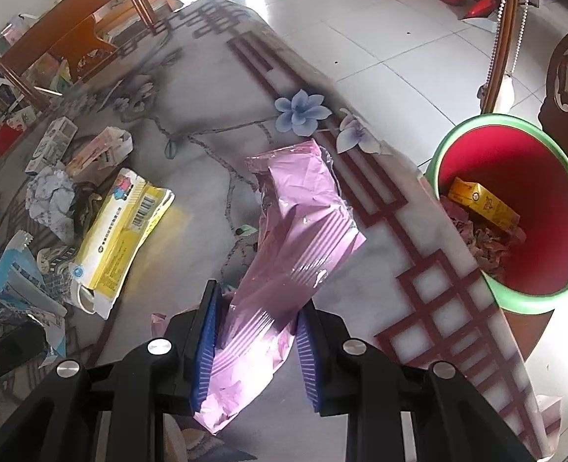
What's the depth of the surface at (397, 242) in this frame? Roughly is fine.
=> Approximately 21 centimetres.
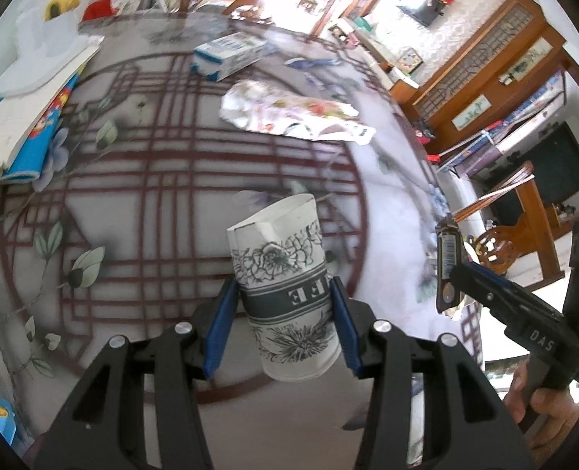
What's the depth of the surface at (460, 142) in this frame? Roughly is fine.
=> Approximately 158 centimetres.
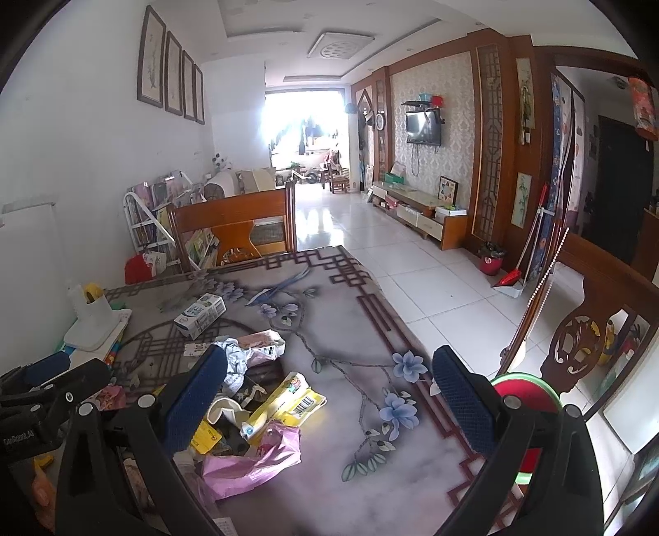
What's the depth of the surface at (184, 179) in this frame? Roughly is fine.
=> Approximately 158 centimetres.
